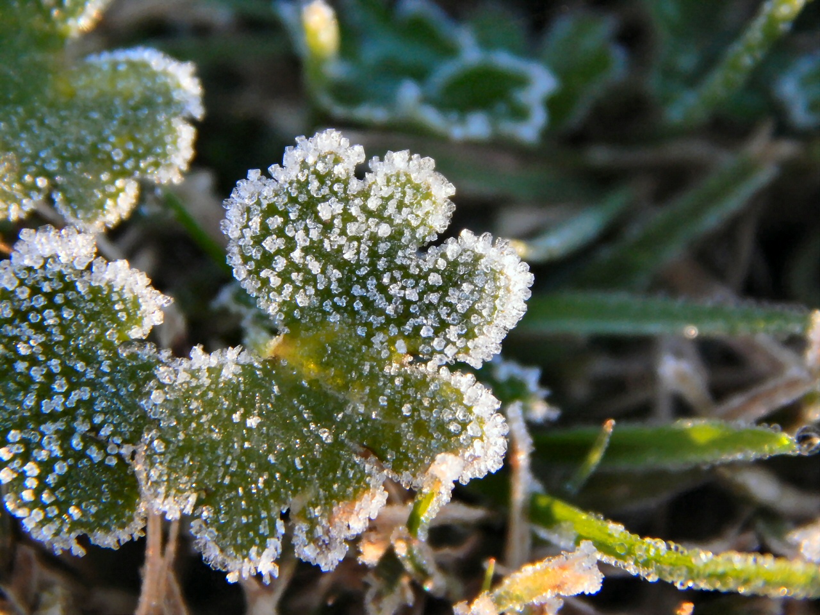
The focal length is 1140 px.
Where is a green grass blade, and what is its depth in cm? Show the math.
Location: (653, 318)
Opposite edges: (526, 315), (808, 319)
Size in pixels = √((808 - 526)² + (319 - 315)²) = 282 px
Actual size ≈ 1.7 cm
Depth = focal length × actual size / size in pixels = 1140 × 1.7 / 282 = 6.9 cm
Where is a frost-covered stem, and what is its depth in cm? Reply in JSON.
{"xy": [519, 489], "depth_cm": 6.0}
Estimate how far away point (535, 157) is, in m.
0.079
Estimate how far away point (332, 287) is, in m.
0.054
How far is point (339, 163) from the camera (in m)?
0.053
